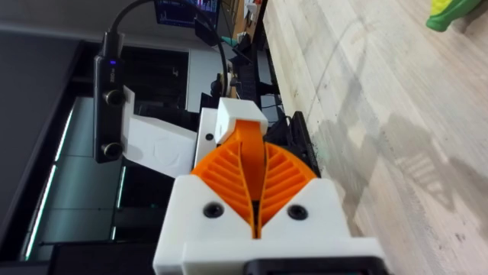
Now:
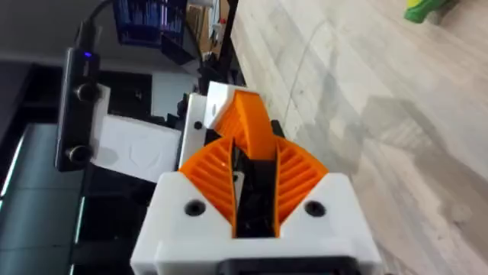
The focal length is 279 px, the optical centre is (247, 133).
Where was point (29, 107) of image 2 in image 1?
[77, 81]
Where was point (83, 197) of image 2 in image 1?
[124, 167]
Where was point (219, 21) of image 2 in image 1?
[255, 1]
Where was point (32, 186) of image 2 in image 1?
[80, 154]
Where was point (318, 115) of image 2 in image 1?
[339, 112]
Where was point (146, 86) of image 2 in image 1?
[183, 64]
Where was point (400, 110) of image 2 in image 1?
[417, 117]
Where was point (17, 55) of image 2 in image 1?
[66, 32]
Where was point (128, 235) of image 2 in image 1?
[163, 205]
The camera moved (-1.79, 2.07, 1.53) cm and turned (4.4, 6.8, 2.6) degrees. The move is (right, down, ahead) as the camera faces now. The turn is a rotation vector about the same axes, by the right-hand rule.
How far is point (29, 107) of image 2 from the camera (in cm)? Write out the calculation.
In image 1: (77, 81)
Lens distortion: small
Corrected for the turn = (77, 81) rotated by (-4.4, -6.8, -2.6) degrees = (28, 109)
Shift in y = 109 - 107 = 2 px, too small to triangulate
Estimated depth ≈ 295.3 cm
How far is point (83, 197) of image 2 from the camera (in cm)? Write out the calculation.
In image 1: (124, 167)
Lens distortion: small
Corrected for the turn = (124, 167) rotated by (-4.4, -6.8, -2.6) degrees = (82, 199)
Shift in y = 199 - 197 = 2 px, too small to triangulate
Estimated depth ≈ 267.6 cm
